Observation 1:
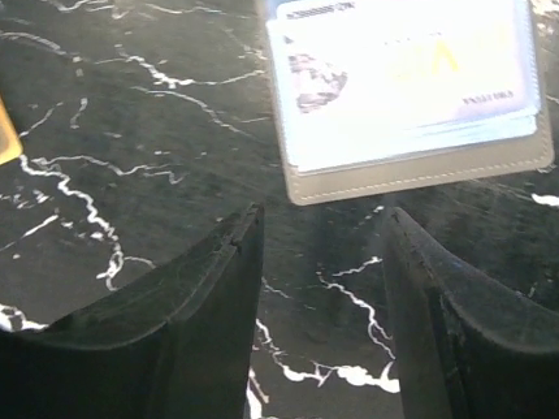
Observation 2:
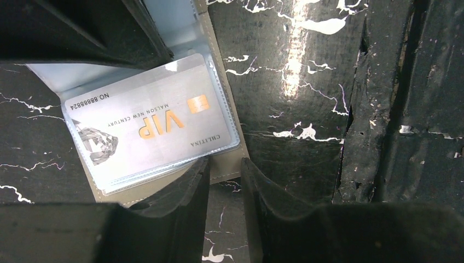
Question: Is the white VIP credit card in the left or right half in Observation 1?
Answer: Right.

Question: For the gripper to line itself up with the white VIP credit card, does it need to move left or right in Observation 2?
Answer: Left.

